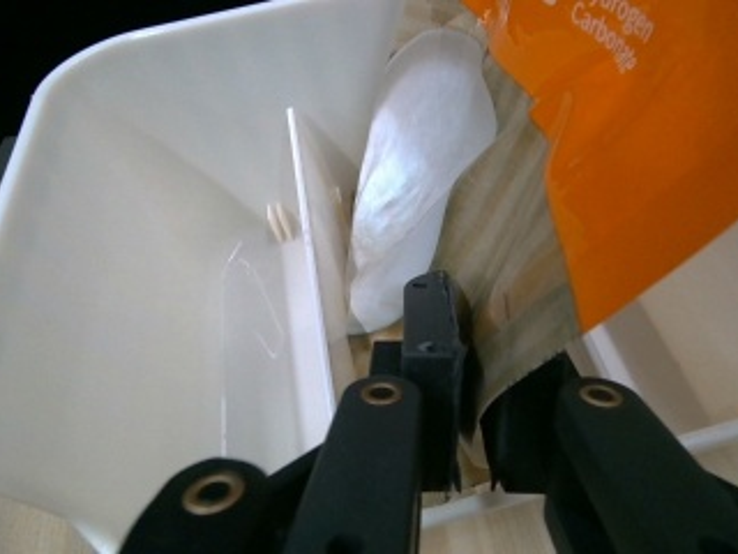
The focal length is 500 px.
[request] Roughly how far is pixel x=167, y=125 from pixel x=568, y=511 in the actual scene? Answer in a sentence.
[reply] The distance is about 165 mm.
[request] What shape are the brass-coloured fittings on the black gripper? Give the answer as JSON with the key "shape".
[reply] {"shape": "round"}
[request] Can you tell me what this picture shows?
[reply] A black gripper is holding an orange and clear plastic packet over a white container with a thin upright divider inside it.
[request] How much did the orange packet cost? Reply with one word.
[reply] Unknown
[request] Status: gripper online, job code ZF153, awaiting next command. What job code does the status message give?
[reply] The job code is ZF153.
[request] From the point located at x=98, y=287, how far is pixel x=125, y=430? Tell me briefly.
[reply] Best guess: 38 mm.
